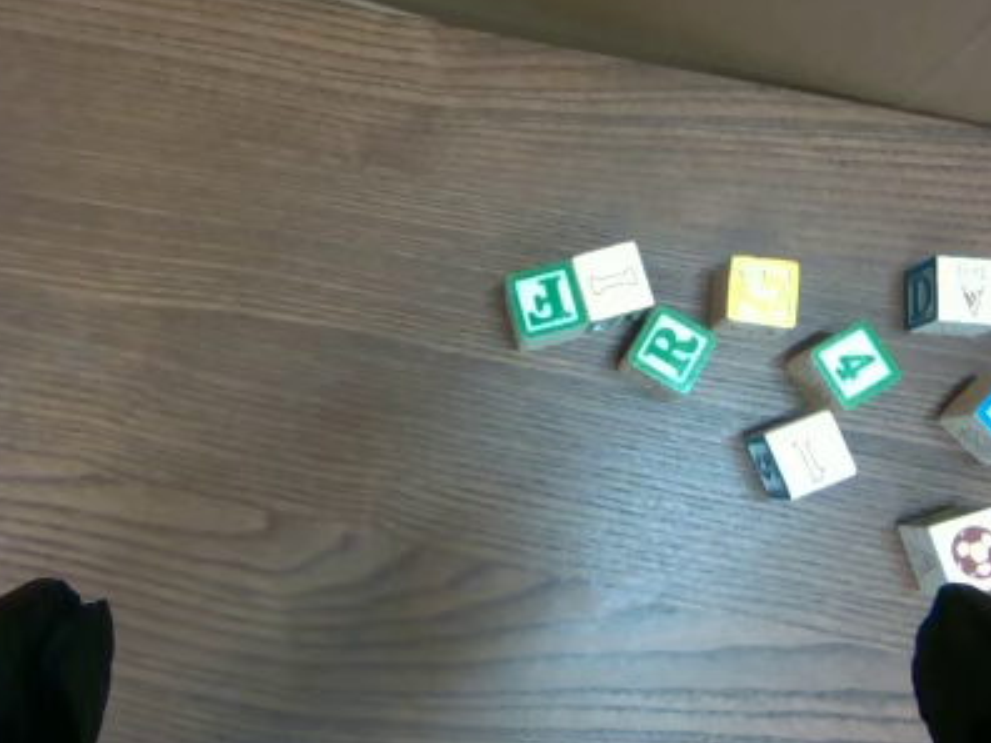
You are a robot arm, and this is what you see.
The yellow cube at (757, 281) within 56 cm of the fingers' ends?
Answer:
Yes.
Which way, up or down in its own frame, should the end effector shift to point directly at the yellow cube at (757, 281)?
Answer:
Down.
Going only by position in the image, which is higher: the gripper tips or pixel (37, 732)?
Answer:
The gripper tips.
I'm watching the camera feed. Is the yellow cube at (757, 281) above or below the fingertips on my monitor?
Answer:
Above.
